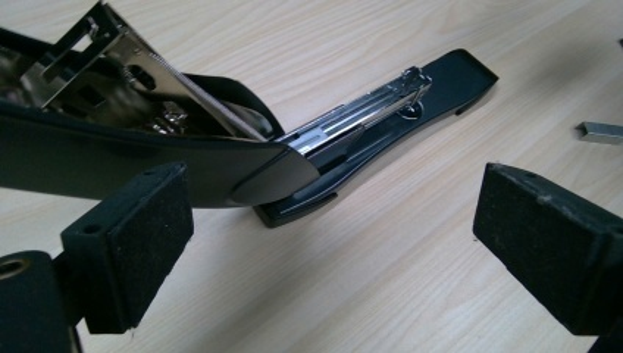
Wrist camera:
the depth at the spot at pixel 78,278 (millimetres)? A rough figure will do. Use a full sentence. The camera is separated from the spot at pixel 78,278 by 61 mm.
Which has the larger depth value, the spot at pixel 313,100 or the spot at pixel 350,296? Use a full sentence. Comparing the spot at pixel 313,100 with the spot at pixel 350,296, the object at greater depth is the spot at pixel 313,100.
Distance of the spot at pixel 498,25 from the lens (millimetres)? A rough figure will do. Use a full sentence. The camera sees the spot at pixel 498,25 at a depth of 329 mm.
How far is the spot at pixel 356,43 from where the picture was taken (millimetres)? A rough figure will do. Use a full sentence. The spot at pixel 356,43 appears at a camera distance of 295 mm.
Distance between the spot at pixel 350,296 and the spot at pixel 356,43 please
Give it in millimetres. A rough figure will do. Use a full sentence. A string stretched from the spot at pixel 350,296 to the spot at pixel 356,43 would measure 222 mm.
From the camera, how far is the spot at pixel 435,86 (millimetres)? A rough figure will do. Use a full sentence. Along the camera's viewing axis, the spot at pixel 435,86 is 258 mm out.
Does the spot at pixel 116,219 fall at a range of less than 30 mm from the camera? Nope
